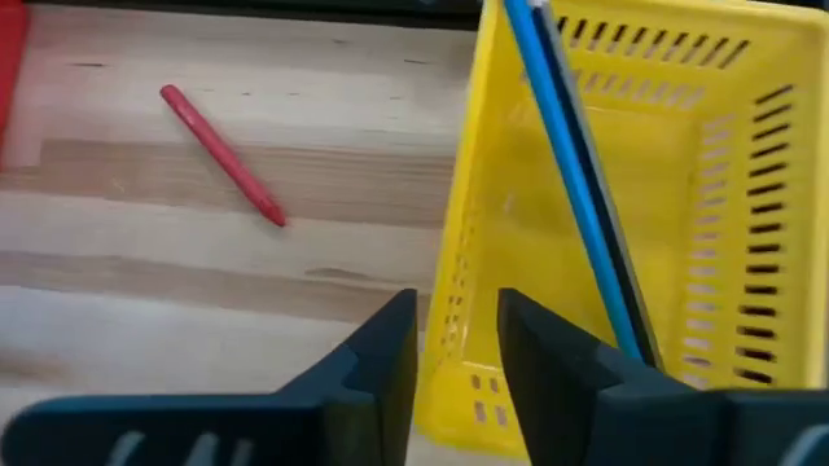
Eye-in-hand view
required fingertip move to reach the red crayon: Left: 10.1 cm; up: 2.4 cm; forward: 9.4 cm
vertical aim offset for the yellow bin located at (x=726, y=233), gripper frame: Up: 0.2 cm
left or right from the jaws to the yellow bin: Right
